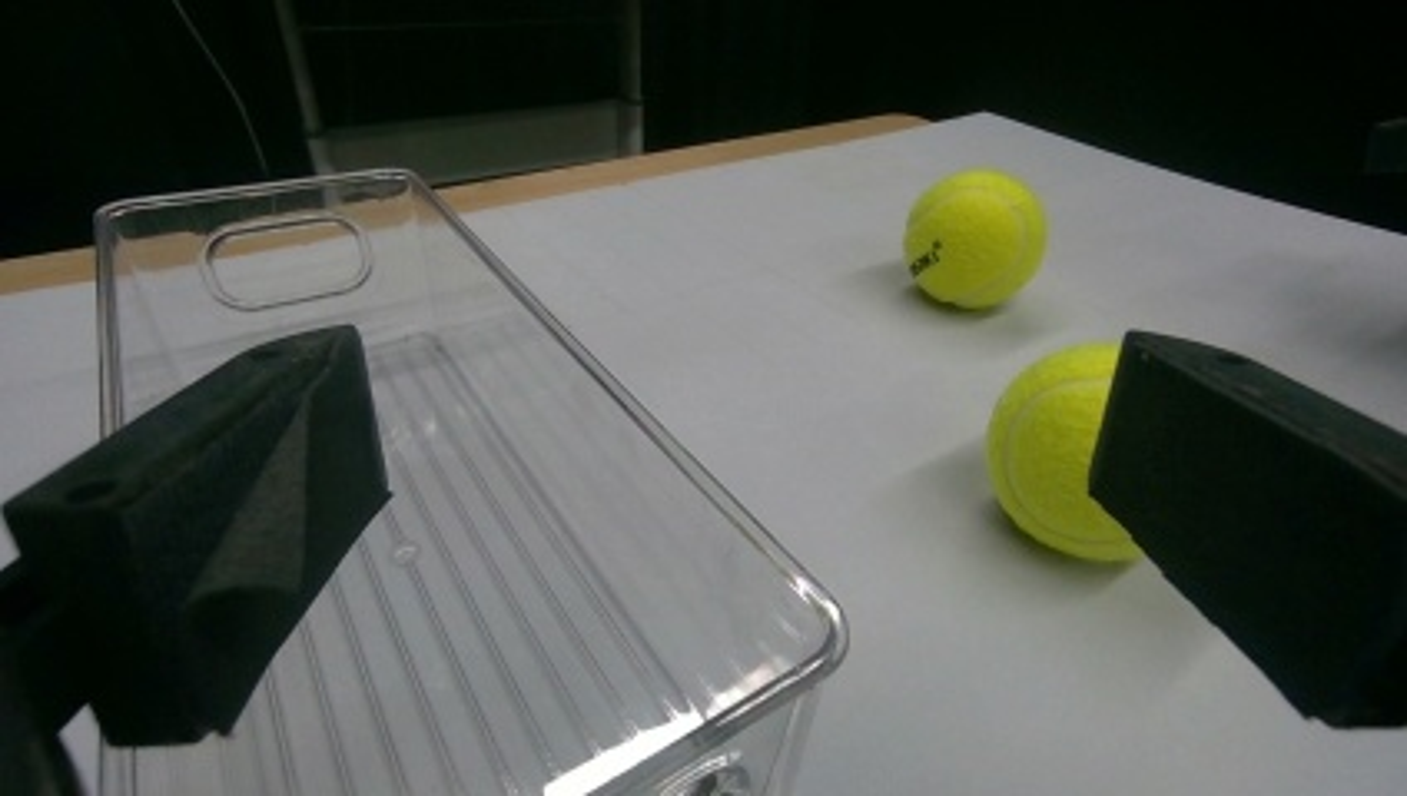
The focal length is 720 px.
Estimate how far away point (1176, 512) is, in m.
0.08
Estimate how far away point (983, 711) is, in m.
0.18
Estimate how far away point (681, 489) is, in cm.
15.1
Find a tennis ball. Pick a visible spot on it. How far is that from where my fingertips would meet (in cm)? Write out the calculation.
Where the fingertips would meet: at (735, 367), depth ≈ 10.8 cm
Tennis ball: at (973, 233), depth ≈ 33.0 cm
Forward = object depth − fingertip depth = 33.0 − 10.8 = 22.2 cm
Right of the fingertips ≈ 11.9 cm
Down from the fingertips ≈ -7.1 cm
Straight-line distance = √(forward² + right² + down²) = √(22.2² + 11.9² + (-7.1)²) = 26.2 cm
